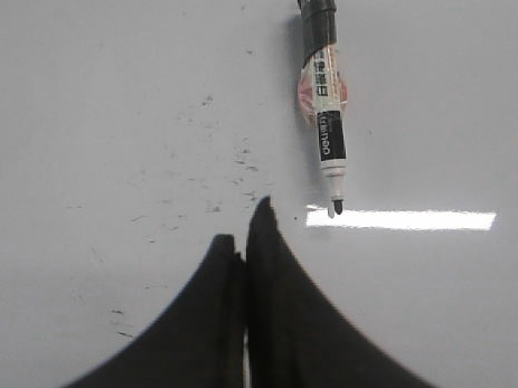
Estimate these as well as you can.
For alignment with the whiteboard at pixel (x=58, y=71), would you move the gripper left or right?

left

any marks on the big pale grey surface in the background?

Yes, it has scattered small dark smudges and specks, mostly on the left and toward the middle.

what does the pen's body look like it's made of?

plastic

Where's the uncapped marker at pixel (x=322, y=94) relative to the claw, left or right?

right

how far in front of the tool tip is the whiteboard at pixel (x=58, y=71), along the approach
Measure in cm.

24.9 cm

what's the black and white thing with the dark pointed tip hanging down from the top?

a marker pen

